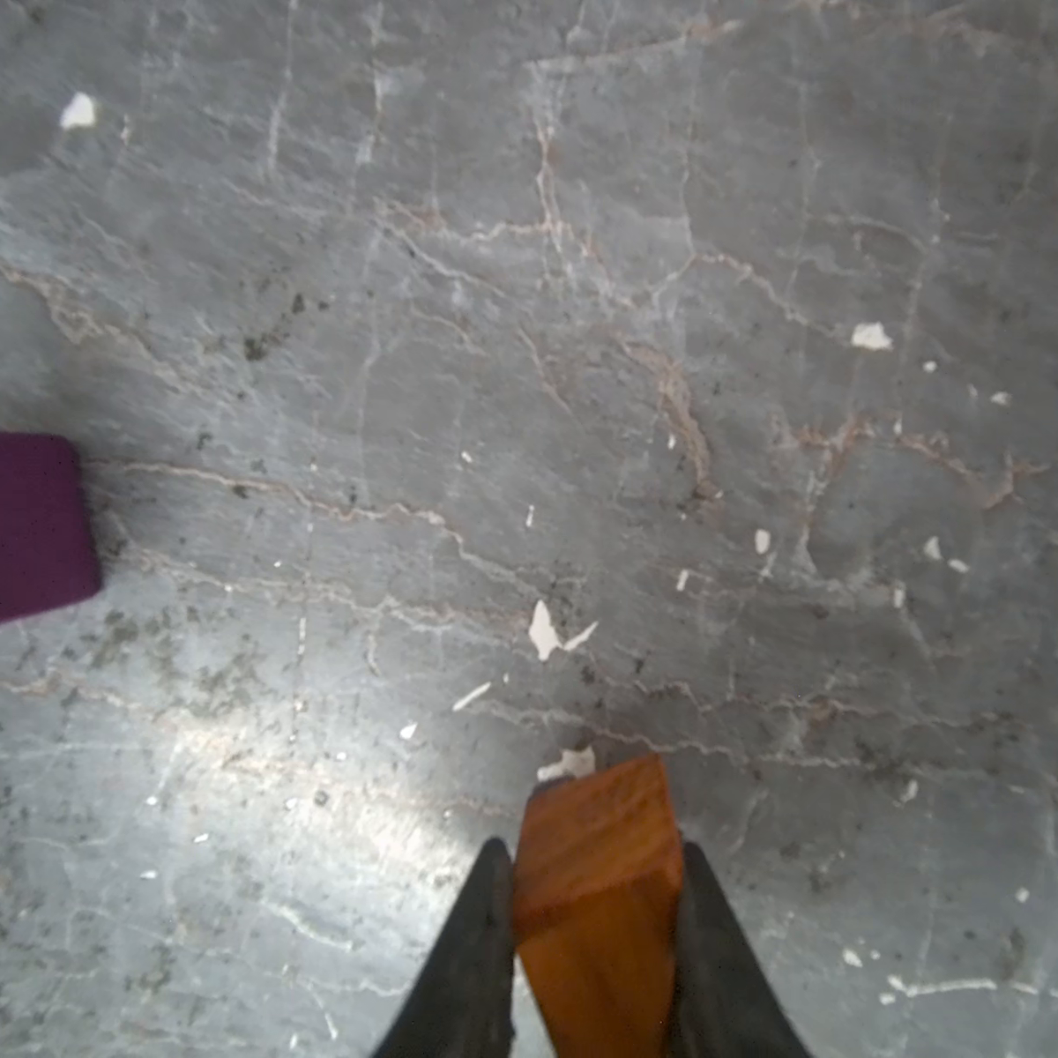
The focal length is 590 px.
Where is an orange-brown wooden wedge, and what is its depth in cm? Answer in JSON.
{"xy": [600, 835], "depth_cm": 9.0}
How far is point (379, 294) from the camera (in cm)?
10.0
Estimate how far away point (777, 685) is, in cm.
10.9
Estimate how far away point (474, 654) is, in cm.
10.6
